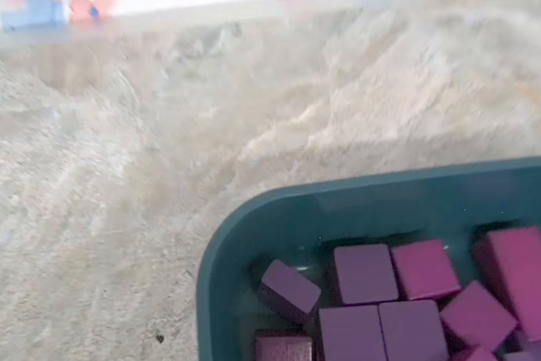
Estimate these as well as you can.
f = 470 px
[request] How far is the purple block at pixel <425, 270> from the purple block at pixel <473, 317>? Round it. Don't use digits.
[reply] Three centimetres.
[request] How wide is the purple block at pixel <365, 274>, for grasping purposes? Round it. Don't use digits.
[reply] Three centimetres.
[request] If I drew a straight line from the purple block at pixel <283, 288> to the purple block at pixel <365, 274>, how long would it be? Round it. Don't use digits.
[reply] Four centimetres.
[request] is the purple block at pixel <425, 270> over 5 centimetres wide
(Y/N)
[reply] N.
